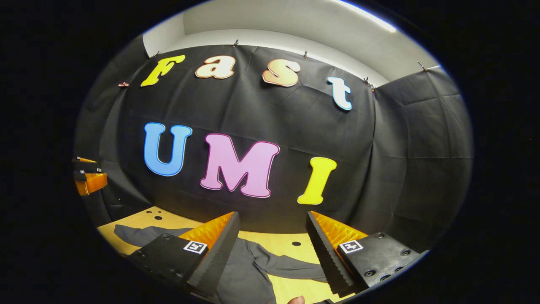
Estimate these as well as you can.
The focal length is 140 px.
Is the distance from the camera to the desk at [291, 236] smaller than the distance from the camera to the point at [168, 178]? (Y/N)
N
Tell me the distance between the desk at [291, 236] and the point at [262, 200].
373 mm
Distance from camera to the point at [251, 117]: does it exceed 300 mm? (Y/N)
Y
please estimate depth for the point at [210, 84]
609 mm
